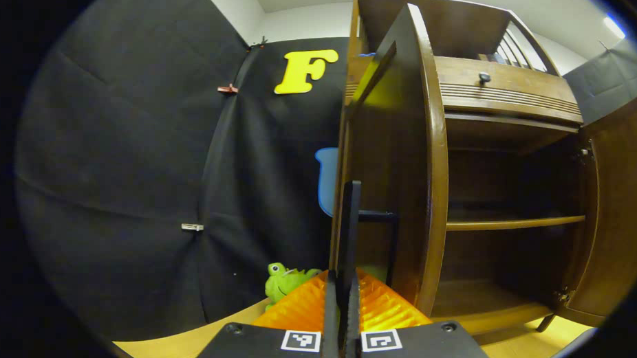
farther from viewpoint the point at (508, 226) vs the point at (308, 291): point at (508, 226)
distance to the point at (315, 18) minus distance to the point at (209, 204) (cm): 62.9
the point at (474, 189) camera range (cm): 58.4
